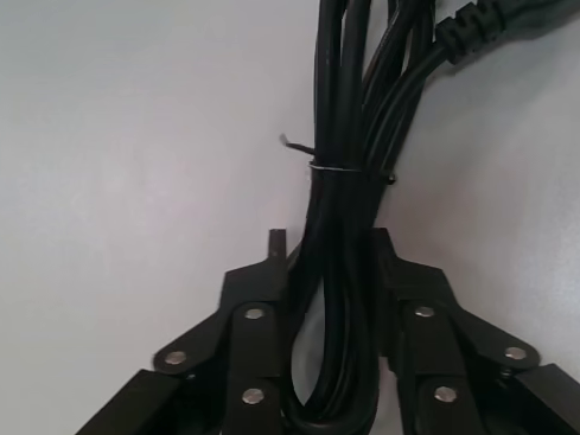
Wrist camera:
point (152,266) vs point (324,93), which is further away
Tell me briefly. It would be point (152,266).
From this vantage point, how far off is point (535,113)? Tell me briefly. 157 millimeters, roughly.
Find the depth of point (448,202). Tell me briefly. Around 162 millimeters.
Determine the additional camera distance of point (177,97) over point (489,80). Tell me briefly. Around 33 millimeters deeper.
